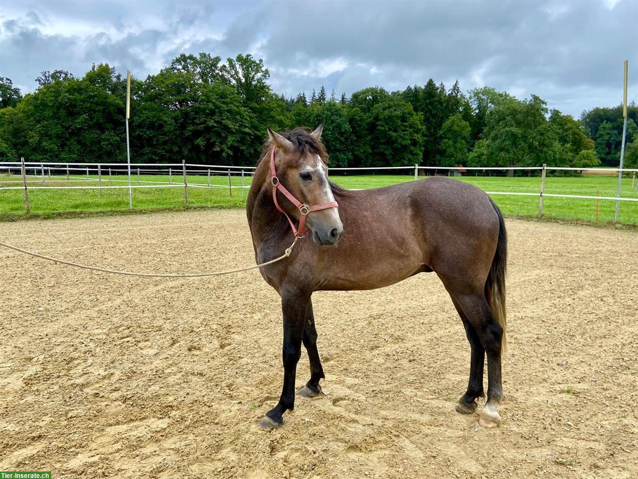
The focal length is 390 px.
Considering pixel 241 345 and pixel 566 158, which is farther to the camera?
pixel 566 158

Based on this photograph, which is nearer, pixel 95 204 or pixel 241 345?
pixel 241 345

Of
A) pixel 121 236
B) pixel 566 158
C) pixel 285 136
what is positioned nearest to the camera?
pixel 285 136

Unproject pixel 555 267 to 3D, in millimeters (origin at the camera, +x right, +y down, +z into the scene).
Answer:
(4497, 531, 7434)

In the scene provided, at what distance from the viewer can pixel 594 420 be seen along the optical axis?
2.95 meters

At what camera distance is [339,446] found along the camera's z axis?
269 centimetres

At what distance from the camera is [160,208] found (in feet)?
48.0

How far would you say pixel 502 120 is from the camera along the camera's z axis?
173 feet

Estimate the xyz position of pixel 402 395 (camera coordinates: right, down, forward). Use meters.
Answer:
(0.71, 1.34, 3.35)

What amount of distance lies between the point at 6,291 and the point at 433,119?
6472cm

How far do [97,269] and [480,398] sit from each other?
3419 millimetres

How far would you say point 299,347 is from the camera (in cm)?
301

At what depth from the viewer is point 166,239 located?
9.60 metres

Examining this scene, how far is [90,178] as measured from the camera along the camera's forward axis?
28031 mm

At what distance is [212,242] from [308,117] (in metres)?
55.1

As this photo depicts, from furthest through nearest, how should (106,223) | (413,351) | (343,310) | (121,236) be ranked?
(106,223) → (121,236) → (343,310) → (413,351)

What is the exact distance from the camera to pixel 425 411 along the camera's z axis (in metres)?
3.12

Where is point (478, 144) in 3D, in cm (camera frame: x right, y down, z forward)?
(2279, -1358, 5591)

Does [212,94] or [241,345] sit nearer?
[241,345]

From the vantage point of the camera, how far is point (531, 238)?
10.2 meters

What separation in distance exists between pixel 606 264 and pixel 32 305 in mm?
9718

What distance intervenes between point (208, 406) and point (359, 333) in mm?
2007

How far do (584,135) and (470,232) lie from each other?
7745cm
